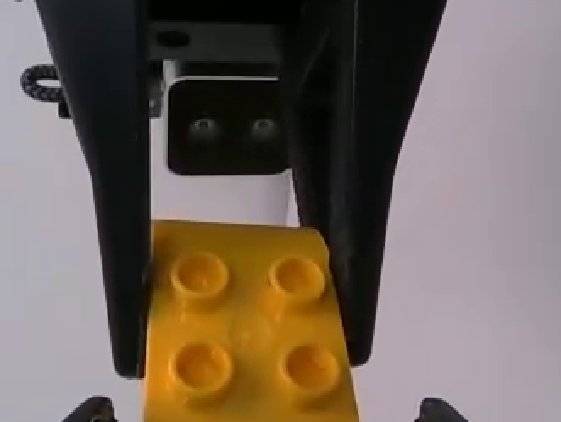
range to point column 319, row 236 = 5 in.
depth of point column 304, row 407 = 4 in.
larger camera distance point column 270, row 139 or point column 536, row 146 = Point column 536, row 146.
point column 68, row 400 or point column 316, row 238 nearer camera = Point column 316, row 238.
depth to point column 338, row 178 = 5 in.
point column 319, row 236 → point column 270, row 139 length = 3 in.
